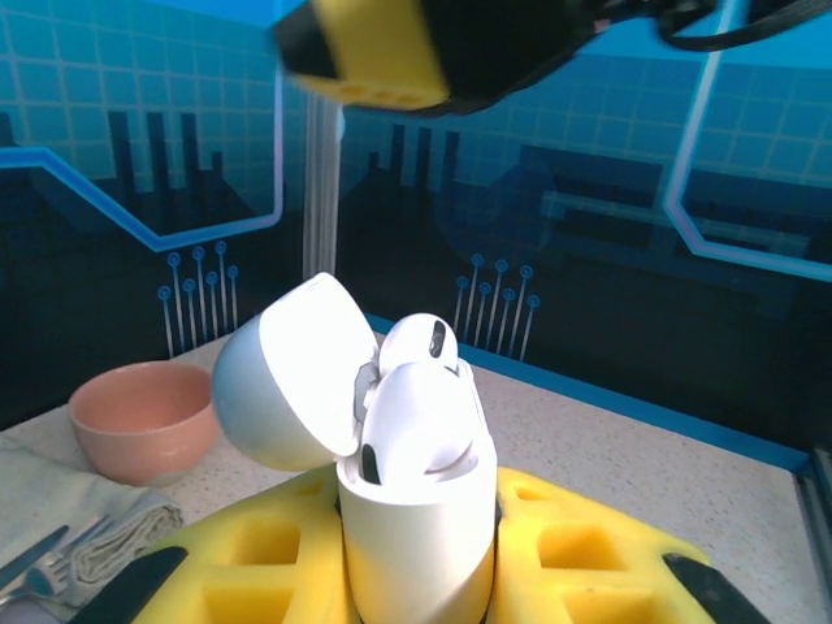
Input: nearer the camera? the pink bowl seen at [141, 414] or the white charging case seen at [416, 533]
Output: the white charging case
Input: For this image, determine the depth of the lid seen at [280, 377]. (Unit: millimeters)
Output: around 56 mm
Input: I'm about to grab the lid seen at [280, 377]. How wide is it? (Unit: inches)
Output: around 0.8 in
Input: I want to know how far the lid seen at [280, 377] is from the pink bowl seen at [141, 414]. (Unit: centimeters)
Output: around 49.3 cm
